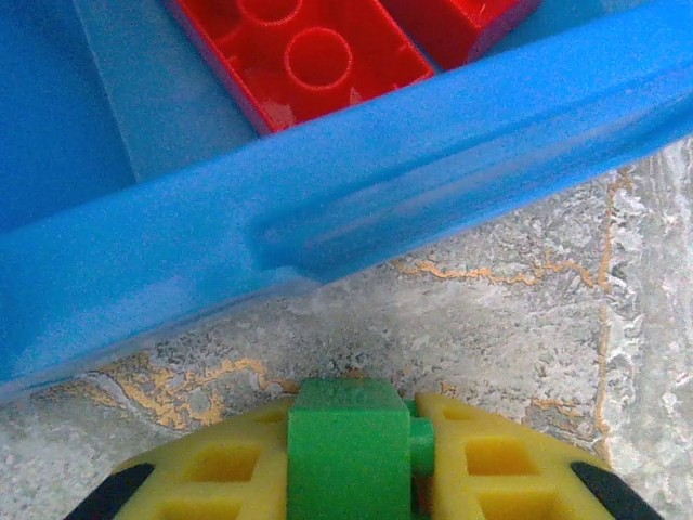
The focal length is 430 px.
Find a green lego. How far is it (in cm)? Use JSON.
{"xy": [360, 446], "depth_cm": 6.7}
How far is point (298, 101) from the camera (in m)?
0.085
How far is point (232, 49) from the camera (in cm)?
8.7
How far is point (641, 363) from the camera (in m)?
0.101
